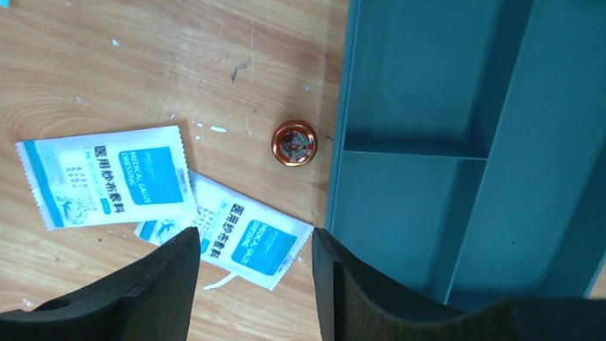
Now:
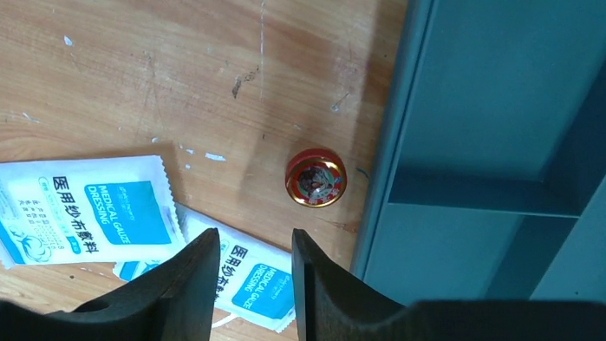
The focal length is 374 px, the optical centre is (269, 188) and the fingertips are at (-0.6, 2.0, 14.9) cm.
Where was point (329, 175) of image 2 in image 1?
[304, 138]
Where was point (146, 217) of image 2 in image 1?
[164, 178]
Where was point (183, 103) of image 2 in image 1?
[195, 87]
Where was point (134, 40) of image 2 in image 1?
[162, 40]
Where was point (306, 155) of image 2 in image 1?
[287, 125]
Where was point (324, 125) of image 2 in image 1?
[299, 101]
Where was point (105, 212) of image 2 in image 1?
[133, 174]
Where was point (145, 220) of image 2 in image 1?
[163, 181]
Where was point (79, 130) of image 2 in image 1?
[117, 110]
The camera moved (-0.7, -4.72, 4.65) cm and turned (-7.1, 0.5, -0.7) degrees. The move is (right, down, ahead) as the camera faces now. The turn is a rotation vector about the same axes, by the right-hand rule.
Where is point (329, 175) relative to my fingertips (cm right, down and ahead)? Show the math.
In image 1: (304, 138)
Lens distortion: small
Without the rotation = (304, 138) rotated by (7.1, -0.5, 0.7) degrees = (302, 90)
Disparity in y = 90 - 175 = -85 px
Pixels from centre = 90 - 188 = -98 px
Depth = (focal length · move down - pixels from centre · move ahead) / disparity = (374 · (-4.72) - (-98) · 4.65) / (-85) = (-1765.28 - (-455.7)) / (-85) = -1309.58 / (-85) = 15.4 cm
Right of the camera = (x - centre x) · depth / focal length = (329 - 269) · 15.4 / 374 = 2.5 cm
Down from the camera = (y - centre y) · depth / focal length = (175 - 188) · 15.4 / 374 = -0.5 cm
From the fingertips = (right, down, depth) - fingertips = (2.5, -0.5, 15.4) - (-0.6, 2.0, 14.9) = (3.1, -2.5, 0.5) cm
Between the fingers? no
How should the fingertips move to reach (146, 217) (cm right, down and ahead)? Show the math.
In image 1: (164, 178)
Lens distortion: small
Without the rotation = (164, 178) rotated by (7.1, -0.5, 0.7) degrees = (160, 130)
Disparity in y = 130 - 217 = -87 px
Pixels from centre = 130 - 188 = -58 px
Depth = (focal length · move down - pixels from centre · move ahead) / disparity = (374 · (-4.72) - (-58) · 4.65) / (-87) = (-1765.28 - (-269.7)) / (-87) = -1495.58 / (-87) = 17.2 cm
Right of the camera = (x - centre x) · depth / focal length = (146 - 269) · 17.2 / 374 = -5.7 cm
Down from the camera = (y - centre y) · depth / focal length = (217 - 188) · 17.2 / 374 = 1.3 cm
From the fingertips = (right, down, depth) - fingertips = (-5.7, 1.3, 17.2) - (-0.6, 2.0, 14.9) = (-5.1, -0.7, 2.3) cm
Between the fingers? no
